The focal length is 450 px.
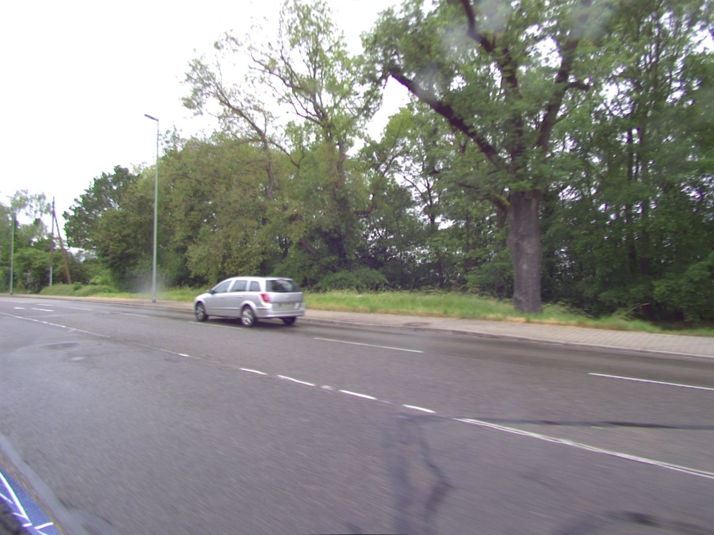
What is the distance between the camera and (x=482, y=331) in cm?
1139

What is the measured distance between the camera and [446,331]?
11774mm

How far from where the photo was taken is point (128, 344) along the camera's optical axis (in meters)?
9.81

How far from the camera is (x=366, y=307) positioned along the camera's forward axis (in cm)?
1753

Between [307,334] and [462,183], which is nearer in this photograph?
[307,334]

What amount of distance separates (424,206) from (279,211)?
19.6 meters

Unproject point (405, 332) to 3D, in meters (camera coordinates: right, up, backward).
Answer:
(1.33, -1.73, -12.07)

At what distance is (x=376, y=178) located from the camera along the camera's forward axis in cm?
3570

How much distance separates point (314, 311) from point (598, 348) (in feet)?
23.9

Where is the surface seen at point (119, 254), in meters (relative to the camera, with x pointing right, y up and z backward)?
(-22.64, 1.18, -42.63)

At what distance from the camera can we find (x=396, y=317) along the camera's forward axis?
51.3 ft

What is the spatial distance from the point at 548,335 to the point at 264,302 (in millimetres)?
7439

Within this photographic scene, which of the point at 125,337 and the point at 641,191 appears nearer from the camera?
the point at 125,337

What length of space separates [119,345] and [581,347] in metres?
9.94

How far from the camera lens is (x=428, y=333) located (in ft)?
39.7

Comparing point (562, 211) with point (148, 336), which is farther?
point (562, 211)

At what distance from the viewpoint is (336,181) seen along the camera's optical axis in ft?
98.8

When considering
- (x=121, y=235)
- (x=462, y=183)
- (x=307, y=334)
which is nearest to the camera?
(x=307, y=334)

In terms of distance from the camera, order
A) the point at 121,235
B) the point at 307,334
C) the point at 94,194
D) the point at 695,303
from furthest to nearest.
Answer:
1. the point at 94,194
2. the point at 121,235
3. the point at 695,303
4. the point at 307,334

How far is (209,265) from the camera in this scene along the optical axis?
27.5 metres

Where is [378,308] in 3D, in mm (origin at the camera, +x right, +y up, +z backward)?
(792, -1489, -16711)

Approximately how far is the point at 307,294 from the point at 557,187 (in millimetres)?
9411

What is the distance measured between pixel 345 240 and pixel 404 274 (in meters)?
23.9
